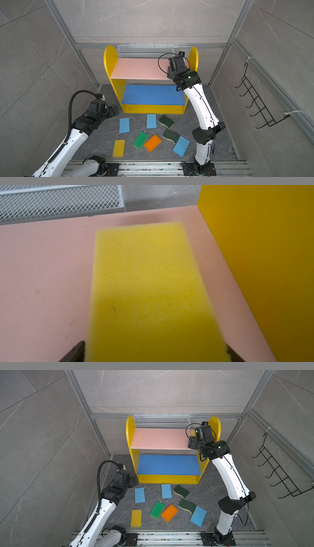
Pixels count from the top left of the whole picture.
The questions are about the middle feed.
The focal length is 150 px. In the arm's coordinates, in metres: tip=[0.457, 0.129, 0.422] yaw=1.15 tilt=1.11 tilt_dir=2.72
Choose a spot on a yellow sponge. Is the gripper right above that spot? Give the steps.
Yellow sponge: pixel (151, 302)
Going straight down, the gripper lands at: (150, 349)
Gap right in the picture ≈ 0.001 m
Gap up in the picture ≈ 0.019 m
Picture right, in the arm's axes = (cos(yaw), sin(yaw)) = (cos(1.15), sin(1.15)) = (0.408, 0.913)
Picture up, in the arm's axes = (-sin(yaw), cos(yaw)) = (-0.913, 0.408)
Move = gap right × picture right + gap up × picture up = 0.001 × (0.408, 0.913) + 0.019 × (-0.913, 0.408) = (-0.017, 0.009) m
New position = tip + move = (0.457, 0.129) + (-0.017, 0.009) = (0.440, 0.138) m
Length of the move = √((-0.017)² + 0.009²) = 0.019 m
Lined up (within 0.02 m)? 0.019 < 0.02, so yes
